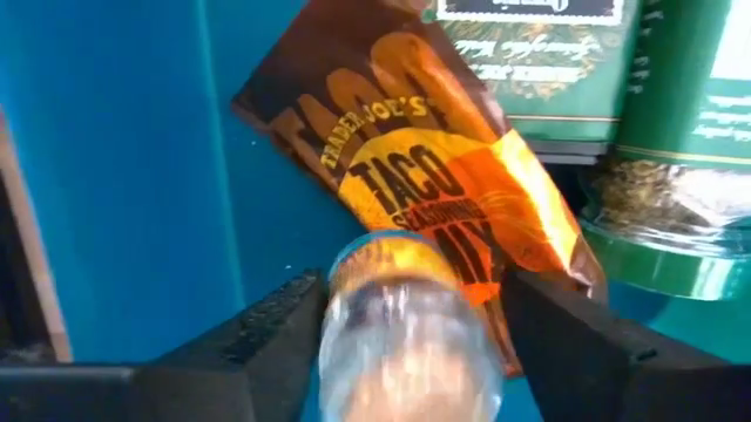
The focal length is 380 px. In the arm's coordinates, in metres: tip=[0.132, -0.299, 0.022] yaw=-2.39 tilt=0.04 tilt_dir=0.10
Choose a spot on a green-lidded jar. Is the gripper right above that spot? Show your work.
Green-lidded jar: at (681, 235)
Where the gripper would land: (414, 280)
Error right in the image ≈ 0.068 m
Error up in the image ≈ 0.017 m
Image right, in the arm's axes = (cos(yaw), sin(yaw)) = (cos(-2.39), sin(-2.39)) = (-0.731, -0.683)
Image up, in the arm's axes = (-sin(yaw), cos(yaw)) = (0.683, -0.731)
Move = error right × image right + error up × image up = 0.068 × (-0.731, -0.683) + 0.017 × (0.683, -0.731) = (-0.038, -0.059) m
New position = tip + move = (0.132, -0.299) + (-0.038, -0.059) = (0.094, -0.358) m
Distance to move = √((-0.038)² + (-0.059)²) = 0.070 m
Lined up (within 0.02 m)? 0.070 ≥ 0.02, so no
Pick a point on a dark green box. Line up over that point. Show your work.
Dark green box: at (528, 59)
Where the gripper would land: (414, 280)
Error right in the image ≈ 0.028 m
Error up in the image ≈ 0.060 m
Image right, in the arm's axes = (cos(yaw), sin(yaw)) = (cos(-2.39), sin(-2.39)) = (-0.731, -0.683)
Image up, in the arm's axes = (-sin(yaw), cos(yaw)) = (0.683, -0.731)
Move = error right × image right + error up × image up = 0.028 × (-0.731, -0.683) + 0.060 × (0.683, -0.731) = (0.021, -0.063) m
New position = tip + move = (0.132, -0.299) + (0.021, -0.063) = (0.153, -0.362) m
Distance to move = √(0.021² + (-0.063)²) = 0.066 m
Lined up before the move (within 0.02 m)? 0.066 ≥ 0.02, so no
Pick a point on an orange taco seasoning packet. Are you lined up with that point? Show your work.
Orange taco seasoning packet: at (399, 176)
Where the gripper would land: (414, 280)
Error right in the image ≈ -0.004 m
Error up in the image ≈ 0.030 m
Image right, in the arm's axes = (cos(yaw), sin(yaw)) = (cos(-2.39), sin(-2.39)) = (-0.731, -0.683)
Image up, in the arm's axes = (-sin(yaw), cos(yaw)) = (0.683, -0.731)
Move = error right × image right + error up × image up = -0.004 × (-0.731, -0.683) + 0.030 × (0.683, -0.731) = (0.023, -0.019) m
New position = tip + move = (0.132, -0.299) + (0.023, -0.019) = (0.155, -0.318) m
Distance to move = √(0.023² + (-0.019)²) = 0.030 m
Lined up (within 0.02 m)? 0.030 ≥ 0.02, so no
